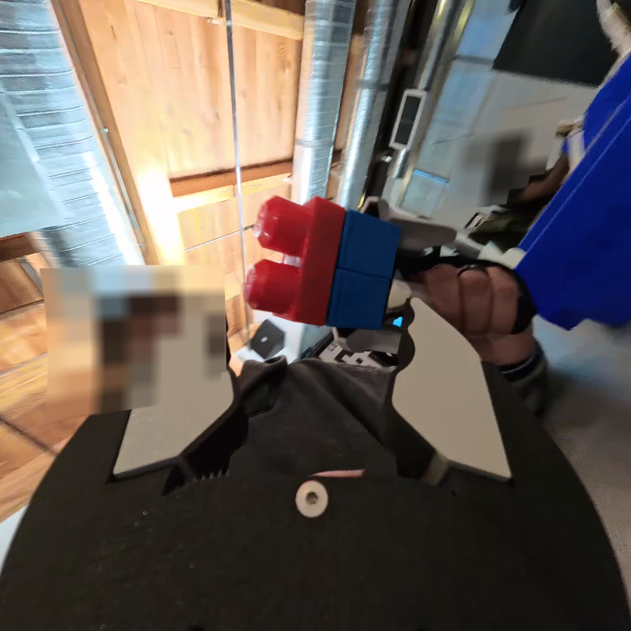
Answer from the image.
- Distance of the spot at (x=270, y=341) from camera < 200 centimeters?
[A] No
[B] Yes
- A
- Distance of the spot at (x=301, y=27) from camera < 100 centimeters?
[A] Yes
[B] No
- B
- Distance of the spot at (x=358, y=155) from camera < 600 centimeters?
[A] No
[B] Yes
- B
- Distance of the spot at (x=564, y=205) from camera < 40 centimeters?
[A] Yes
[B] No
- A
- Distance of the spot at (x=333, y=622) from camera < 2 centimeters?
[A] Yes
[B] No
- B
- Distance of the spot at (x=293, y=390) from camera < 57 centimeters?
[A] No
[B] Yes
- B
